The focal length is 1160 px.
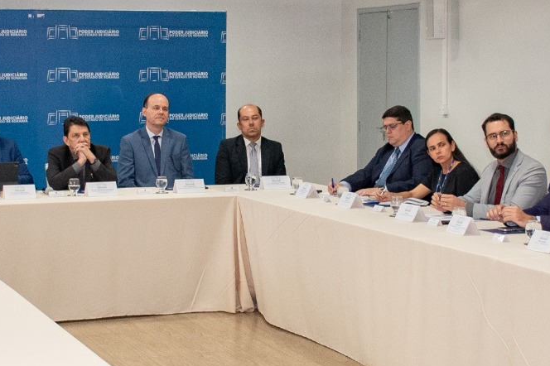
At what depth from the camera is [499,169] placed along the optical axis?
5.77m

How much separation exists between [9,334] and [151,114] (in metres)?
4.29

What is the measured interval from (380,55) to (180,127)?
5.97 feet

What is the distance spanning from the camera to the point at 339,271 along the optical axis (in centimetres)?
553

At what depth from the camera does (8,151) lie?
746 centimetres

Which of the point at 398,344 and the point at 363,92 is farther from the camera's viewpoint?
the point at 363,92

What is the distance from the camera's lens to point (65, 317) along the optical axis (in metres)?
6.46

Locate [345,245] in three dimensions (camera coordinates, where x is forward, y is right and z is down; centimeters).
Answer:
(542, 33, 29)

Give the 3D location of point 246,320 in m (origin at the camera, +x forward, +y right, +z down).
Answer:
(6.55, -0.16, 0.77)

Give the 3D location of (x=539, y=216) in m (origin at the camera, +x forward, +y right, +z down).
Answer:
(5.41, 1.24, 0.16)

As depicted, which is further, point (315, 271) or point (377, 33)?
point (377, 33)

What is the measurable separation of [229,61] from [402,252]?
585cm

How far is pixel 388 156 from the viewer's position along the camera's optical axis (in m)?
6.92

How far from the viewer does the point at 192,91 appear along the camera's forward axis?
9948 millimetres

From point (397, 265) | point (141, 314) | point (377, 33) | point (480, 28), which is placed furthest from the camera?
point (377, 33)

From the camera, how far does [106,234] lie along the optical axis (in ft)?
21.1

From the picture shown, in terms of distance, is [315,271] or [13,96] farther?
[13,96]

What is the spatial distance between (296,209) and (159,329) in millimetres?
1025

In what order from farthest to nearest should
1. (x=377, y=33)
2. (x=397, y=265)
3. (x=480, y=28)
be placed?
(x=377, y=33) → (x=480, y=28) → (x=397, y=265)

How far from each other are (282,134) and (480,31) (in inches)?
105

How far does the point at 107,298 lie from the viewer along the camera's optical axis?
652 cm

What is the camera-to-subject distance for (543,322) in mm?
3948

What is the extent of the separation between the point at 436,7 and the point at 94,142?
302 cm
